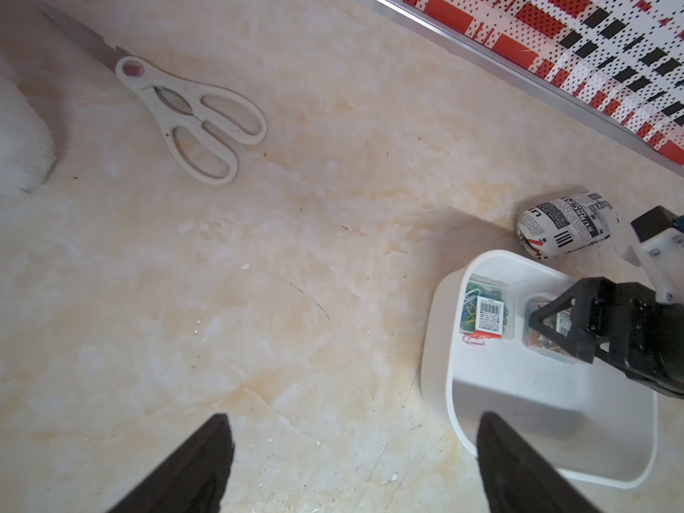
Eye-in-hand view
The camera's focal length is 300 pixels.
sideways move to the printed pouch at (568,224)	0.248 meters right
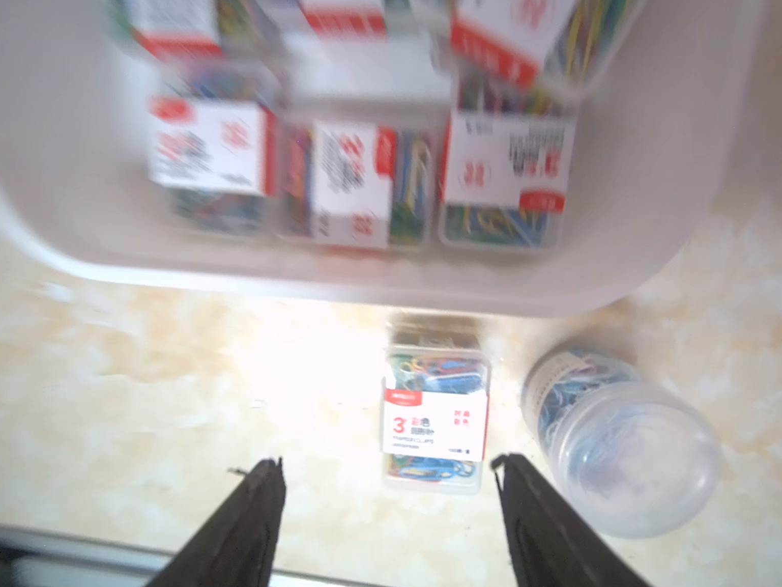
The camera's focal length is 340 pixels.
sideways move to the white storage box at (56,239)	0.122 meters left
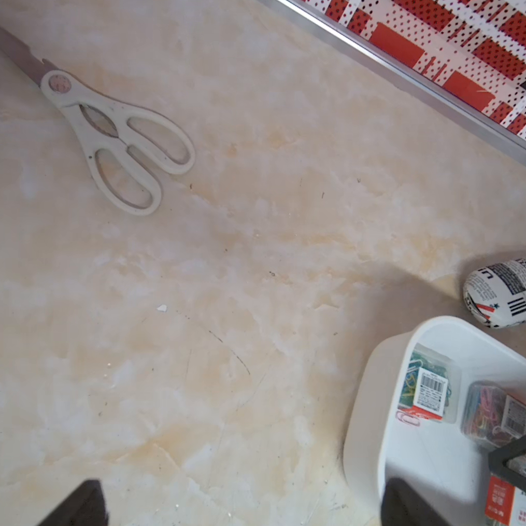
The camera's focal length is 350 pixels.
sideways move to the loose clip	0.155 meters right
